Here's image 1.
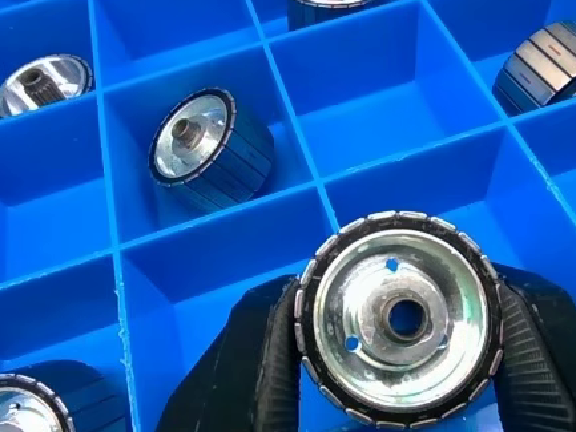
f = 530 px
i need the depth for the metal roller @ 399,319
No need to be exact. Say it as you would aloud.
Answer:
Ten centimetres
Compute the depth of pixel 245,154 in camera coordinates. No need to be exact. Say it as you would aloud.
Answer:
Fifteen centimetres
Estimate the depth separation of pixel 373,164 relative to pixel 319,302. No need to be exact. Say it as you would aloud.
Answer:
Three centimetres
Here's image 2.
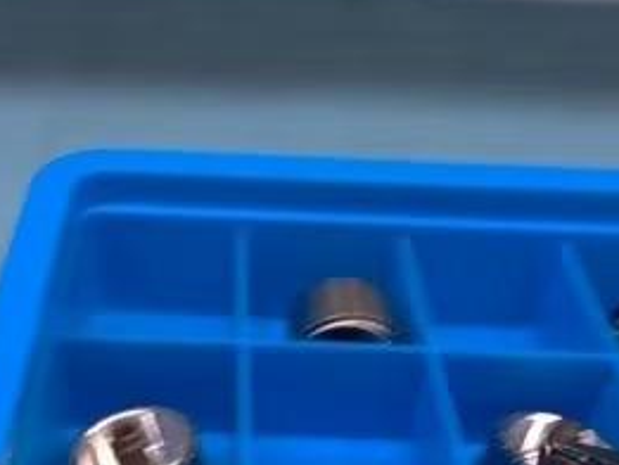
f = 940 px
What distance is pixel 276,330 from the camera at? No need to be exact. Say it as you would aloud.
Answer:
Twenty-nine centimetres
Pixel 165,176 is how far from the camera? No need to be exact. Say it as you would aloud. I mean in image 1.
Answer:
Sixteen centimetres
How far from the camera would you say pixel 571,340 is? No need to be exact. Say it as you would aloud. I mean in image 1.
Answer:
Seven centimetres
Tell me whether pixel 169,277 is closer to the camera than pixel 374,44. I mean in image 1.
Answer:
Yes
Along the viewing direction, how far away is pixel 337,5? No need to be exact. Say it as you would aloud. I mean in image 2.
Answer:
Fifty-seven centimetres
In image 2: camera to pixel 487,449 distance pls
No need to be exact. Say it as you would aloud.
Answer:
Twenty-five centimetres
